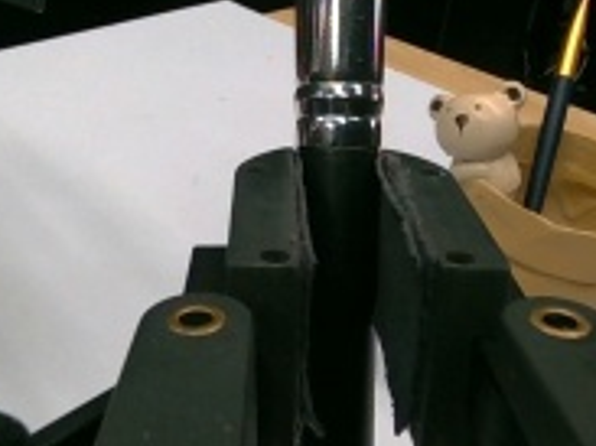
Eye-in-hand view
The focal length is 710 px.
Of the spot at pixel (89, 301) and the spot at pixel (79, 1), which sits deeper in the scene?
Answer:
I'd go with the spot at pixel (79, 1).
Of the spot at pixel (291, 24) and the spot at pixel (372, 307), which sits deeper in the scene?
Answer:
I'd go with the spot at pixel (291, 24).
Of the spot at pixel (60, 268) and the spot at pixel (63, 405), which sits deeper in the scene?
Answer:
I'd go with the spot at pixel (60, 268).
Tell me how far into the scene the spot at pixel (66, 144) sits, measured from the camera. (Unit: mm) A rough figure will do.
Answer:
400 mm from the camera.
Could you work out the distance between the spot at pixel (60, 268) and the spot at pixel (89, 301)? (Unit: mm) A rough figure will do.
Answer:
Around 27 mm.
